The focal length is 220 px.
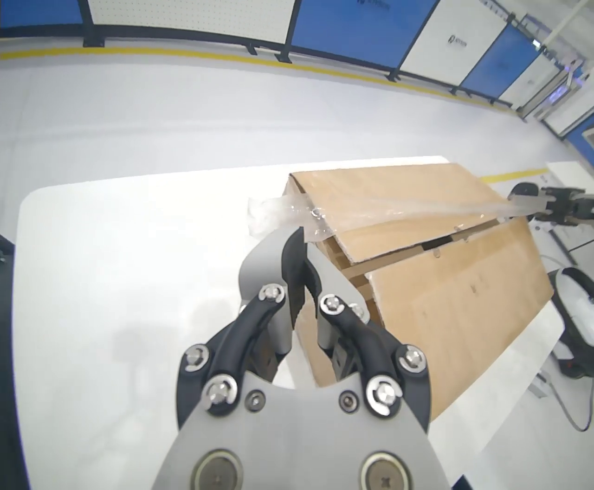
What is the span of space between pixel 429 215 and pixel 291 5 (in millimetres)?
2330

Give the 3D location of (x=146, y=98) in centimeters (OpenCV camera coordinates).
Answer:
(-93.2, -86.8, 125.0)

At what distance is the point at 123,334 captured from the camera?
25.0cm

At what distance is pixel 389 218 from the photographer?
0.214 m

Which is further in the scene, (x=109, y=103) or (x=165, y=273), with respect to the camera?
(x=109, y=103)

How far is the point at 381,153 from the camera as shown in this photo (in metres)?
1.736

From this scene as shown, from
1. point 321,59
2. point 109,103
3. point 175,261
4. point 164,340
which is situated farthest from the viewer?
point 321,59

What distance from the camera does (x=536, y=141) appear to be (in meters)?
3.654

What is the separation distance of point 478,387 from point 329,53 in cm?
272.1

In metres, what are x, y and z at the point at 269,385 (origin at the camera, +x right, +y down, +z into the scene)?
(-0.009, 0.040, 0.061)

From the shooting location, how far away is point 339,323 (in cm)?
8.0

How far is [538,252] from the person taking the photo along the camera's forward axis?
28.5cm

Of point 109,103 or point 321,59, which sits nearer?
point 109,103

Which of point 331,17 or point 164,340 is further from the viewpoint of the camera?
point 331,17

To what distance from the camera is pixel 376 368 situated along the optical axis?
0.064 meters

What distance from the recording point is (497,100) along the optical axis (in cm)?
348.3

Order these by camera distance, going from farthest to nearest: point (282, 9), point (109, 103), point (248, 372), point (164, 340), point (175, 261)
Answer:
point (282, 9)
point (109, 103)
point (175, 261)
point (164, 340)
point (248, 372)

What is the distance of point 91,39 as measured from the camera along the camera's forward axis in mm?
1338

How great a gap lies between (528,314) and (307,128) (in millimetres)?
1648

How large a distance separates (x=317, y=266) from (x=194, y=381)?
0.222 feet

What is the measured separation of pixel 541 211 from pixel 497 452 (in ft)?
4.614

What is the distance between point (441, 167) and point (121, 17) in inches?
88.24

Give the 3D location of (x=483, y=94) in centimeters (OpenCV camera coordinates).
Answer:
(285.1, -238.6, 327.2)
